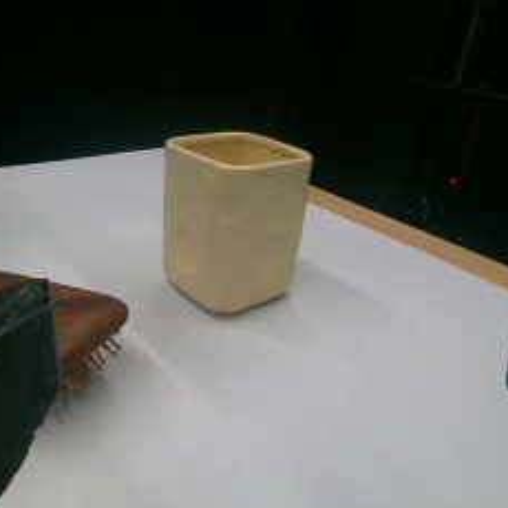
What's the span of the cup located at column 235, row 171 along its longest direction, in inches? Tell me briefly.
It's 5.4 inches long.

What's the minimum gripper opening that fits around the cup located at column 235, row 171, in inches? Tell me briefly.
The cup located at column 235, row 171: about 3.8 inches.

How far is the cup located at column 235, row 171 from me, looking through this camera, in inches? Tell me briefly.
The cup located at column 235, row 171 sits about 11.2 inches away.

